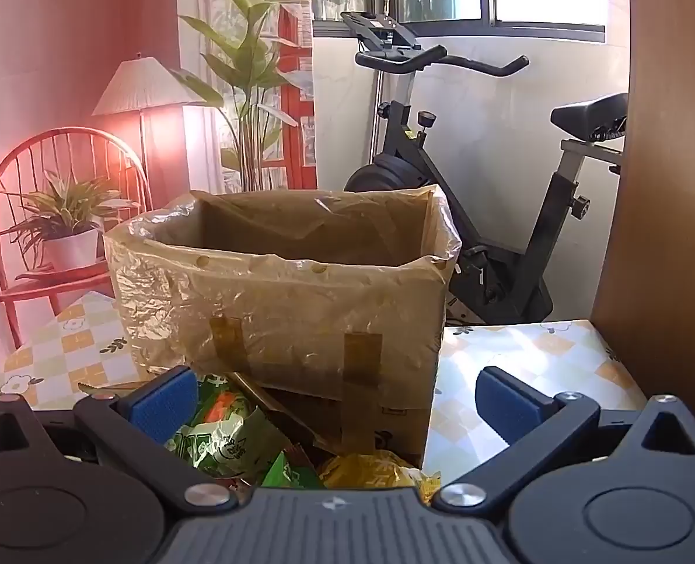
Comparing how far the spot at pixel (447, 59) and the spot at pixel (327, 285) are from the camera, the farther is the spot at pixel (447, 59).
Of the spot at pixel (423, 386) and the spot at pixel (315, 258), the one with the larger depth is the spot at pixel (315, 258).
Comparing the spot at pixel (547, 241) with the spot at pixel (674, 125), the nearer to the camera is the spot at pixel (674, 125).
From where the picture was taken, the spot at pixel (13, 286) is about 805 millimeters away.
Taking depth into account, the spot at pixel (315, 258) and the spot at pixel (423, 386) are 220 millimeters apart.
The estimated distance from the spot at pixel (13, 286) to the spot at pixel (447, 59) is 1403 millimeters.
